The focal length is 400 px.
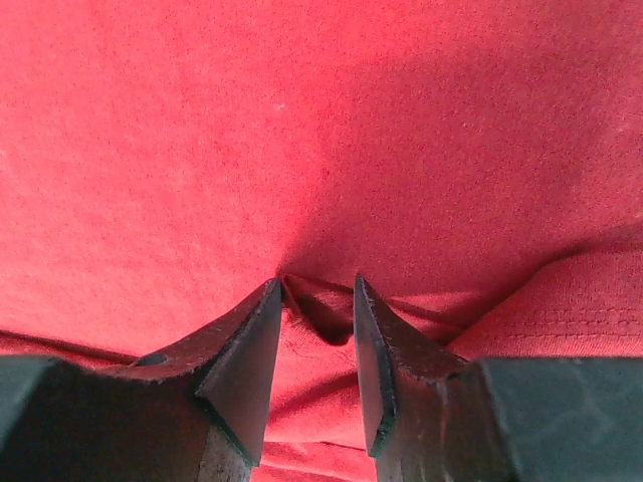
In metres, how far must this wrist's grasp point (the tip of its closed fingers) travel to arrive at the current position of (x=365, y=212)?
0.038

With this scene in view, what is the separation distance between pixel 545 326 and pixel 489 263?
0.026 meters

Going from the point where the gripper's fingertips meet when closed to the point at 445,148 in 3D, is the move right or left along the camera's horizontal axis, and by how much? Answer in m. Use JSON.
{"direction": "right", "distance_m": 0.038}

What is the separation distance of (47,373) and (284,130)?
92 mm

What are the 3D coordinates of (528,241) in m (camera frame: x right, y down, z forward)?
(0.065, 0.001, 0.127)

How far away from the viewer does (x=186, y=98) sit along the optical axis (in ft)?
0.369

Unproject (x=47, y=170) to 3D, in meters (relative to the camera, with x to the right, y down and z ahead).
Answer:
(-0.096, -0.024, 0.134)

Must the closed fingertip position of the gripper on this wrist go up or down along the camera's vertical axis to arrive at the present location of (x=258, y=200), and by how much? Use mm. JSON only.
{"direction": "up", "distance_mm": 31}

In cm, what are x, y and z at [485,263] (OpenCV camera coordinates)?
(5.3, 0.8, 13.5)

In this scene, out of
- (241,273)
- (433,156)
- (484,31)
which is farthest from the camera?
(241,273)

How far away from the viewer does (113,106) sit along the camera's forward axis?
0.116m

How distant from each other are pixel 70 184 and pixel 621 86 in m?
0.168

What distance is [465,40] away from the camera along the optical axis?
0.311 ft

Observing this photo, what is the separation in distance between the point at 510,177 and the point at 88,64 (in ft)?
0.408

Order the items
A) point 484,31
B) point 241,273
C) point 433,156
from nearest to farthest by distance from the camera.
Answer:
point 484,31
point 433,156
point 241,273

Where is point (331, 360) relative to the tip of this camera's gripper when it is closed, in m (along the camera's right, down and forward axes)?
(0.006, 0.034, 0.019)

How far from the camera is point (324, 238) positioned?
13.7 cm

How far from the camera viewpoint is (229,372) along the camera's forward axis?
0.257 ft

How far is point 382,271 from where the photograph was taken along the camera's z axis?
0.469 ft

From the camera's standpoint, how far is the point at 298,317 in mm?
153

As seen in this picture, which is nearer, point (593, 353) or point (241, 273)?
point (593, 353)

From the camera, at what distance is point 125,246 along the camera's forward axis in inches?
5.96

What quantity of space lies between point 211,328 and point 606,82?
0.114 metres

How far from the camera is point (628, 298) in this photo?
118 mm

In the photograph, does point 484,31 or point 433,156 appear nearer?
point 484,31

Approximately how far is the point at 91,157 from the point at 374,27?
0.098m
